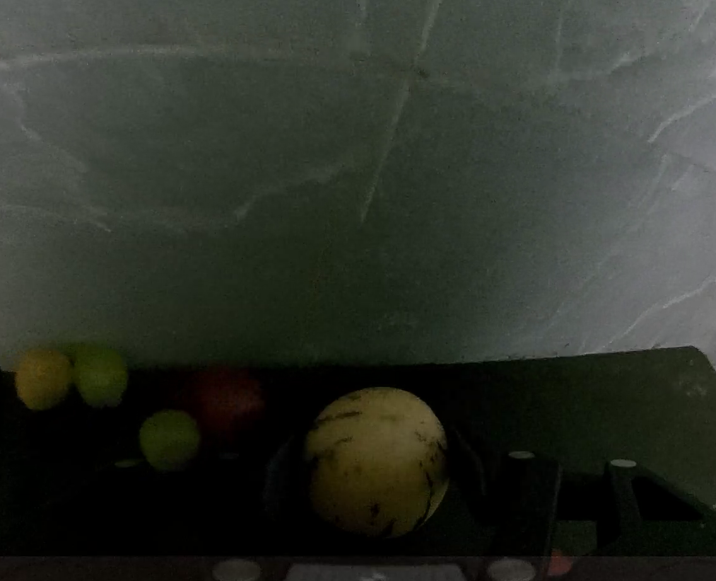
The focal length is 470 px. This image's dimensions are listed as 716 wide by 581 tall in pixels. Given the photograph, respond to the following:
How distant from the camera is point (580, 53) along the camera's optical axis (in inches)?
5.10

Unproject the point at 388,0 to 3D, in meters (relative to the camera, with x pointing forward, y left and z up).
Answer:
(0.110, -0.008, 0.080)

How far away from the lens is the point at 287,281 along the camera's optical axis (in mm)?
179

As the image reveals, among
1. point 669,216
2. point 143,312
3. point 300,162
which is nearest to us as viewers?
point 300,162

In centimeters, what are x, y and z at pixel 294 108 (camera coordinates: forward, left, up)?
(12.9, 1.9, 5.4)

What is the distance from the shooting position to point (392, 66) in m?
0.125

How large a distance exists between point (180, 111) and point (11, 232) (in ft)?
0.249

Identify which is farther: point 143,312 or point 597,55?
point 143,312

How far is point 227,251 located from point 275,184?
3.2cm

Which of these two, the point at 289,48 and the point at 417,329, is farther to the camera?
the point at 417,329

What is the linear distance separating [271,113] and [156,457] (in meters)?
0.126

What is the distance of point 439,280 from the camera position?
7.75 inches

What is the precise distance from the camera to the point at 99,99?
11.0 cm

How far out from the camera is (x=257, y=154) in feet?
0.450

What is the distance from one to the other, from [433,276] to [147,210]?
0.379 feet

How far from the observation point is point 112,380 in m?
0.169

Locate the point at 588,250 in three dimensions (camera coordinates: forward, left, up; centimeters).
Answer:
(20.5, -11.0, 2.0)

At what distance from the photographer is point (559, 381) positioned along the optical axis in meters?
0.253

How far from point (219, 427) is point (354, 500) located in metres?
0.070

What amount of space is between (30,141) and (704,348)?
0.483 m

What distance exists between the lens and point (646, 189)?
182mm

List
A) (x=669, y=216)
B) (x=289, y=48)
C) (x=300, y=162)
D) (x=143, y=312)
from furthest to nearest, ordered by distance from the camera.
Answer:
(x=669, y=216), (x=143, y=312), (x=300, y=162), (x=289, y=48)

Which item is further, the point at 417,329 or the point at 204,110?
the point at 417,329
